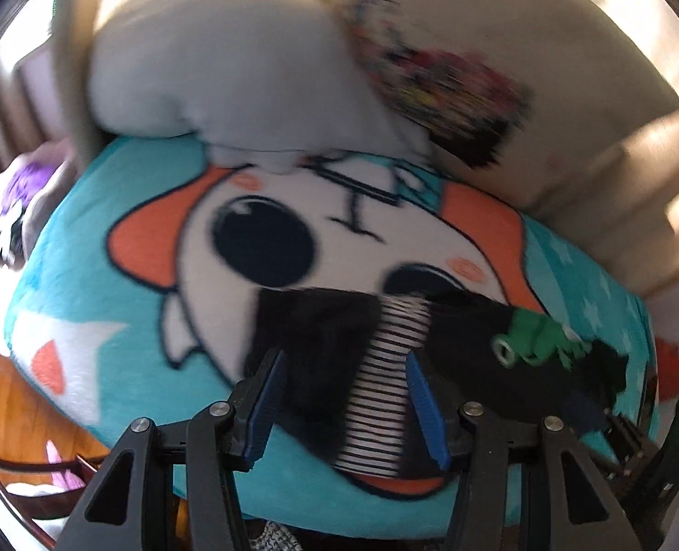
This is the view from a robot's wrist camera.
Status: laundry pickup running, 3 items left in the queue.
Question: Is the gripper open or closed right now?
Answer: It is open.

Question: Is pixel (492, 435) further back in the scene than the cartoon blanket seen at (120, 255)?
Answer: No.

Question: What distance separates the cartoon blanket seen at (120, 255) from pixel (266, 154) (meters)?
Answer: About 0.182 m.

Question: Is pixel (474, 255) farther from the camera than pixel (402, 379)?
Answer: Yes.

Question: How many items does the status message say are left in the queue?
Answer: 3 items

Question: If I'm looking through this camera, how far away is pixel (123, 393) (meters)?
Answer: About 0.162 m.

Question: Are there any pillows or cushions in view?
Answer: Yes, there are pillows or cushions at the far end of the bed.

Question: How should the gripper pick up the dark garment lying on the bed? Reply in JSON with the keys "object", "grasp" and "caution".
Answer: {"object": "dark garment", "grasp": "pinch a raised fold of the fabric and lift slowly", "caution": "avoid pinching the bedding underneath"}

